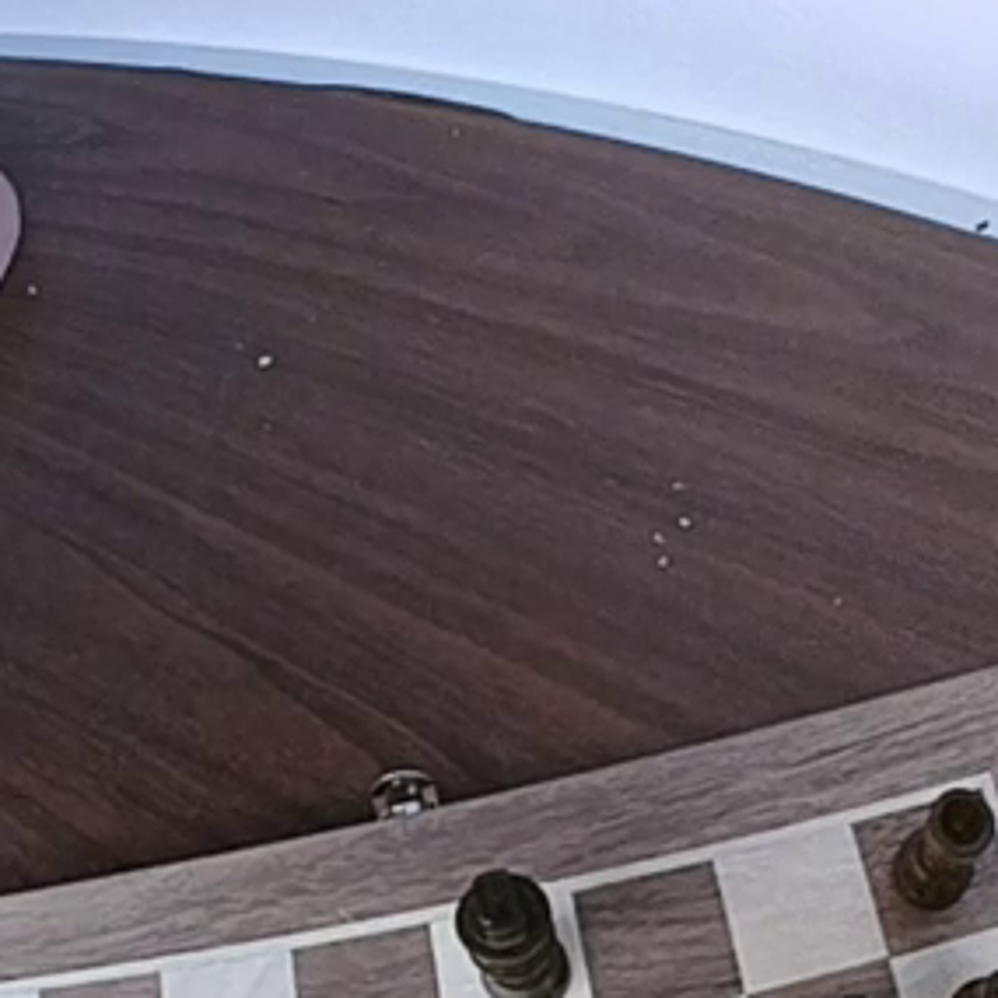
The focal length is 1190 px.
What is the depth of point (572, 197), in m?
0.37
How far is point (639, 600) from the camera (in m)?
0.30
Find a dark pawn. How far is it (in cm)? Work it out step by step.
Position in the image: (506, 929)
Endpoints: (473, 962), (551, 923)
Size in pixels = sqrt((551 - 473)^2 + (962 - 923)^2) = 87 px
True size: about 1.5 cm
Depth = focal length * true size / size in pixels = 1190 * 1.5 / 87 = 20.5 cm
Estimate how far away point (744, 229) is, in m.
0.35
